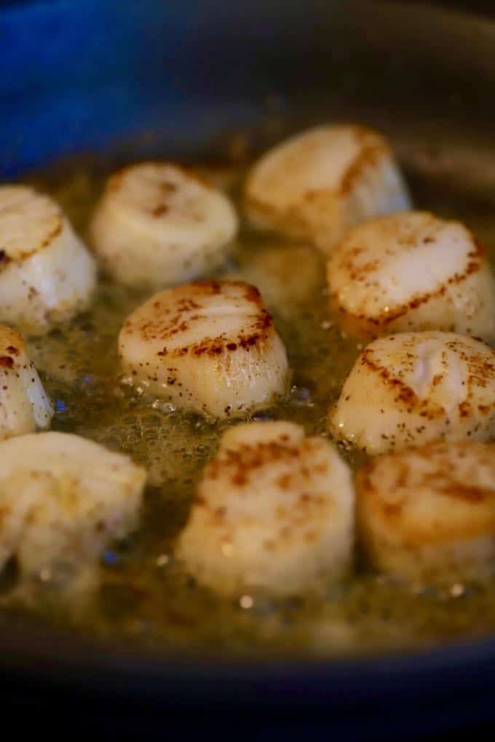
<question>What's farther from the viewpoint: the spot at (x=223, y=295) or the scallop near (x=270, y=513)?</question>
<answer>The spot at (x=223, y=295) is more distant.</answer>
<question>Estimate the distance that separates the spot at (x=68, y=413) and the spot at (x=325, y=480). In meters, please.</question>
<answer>Just about 0.076 meters.</answer>
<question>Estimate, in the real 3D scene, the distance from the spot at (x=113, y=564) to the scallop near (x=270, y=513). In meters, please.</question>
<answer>Somewhere around 0.037 meters.</answer>
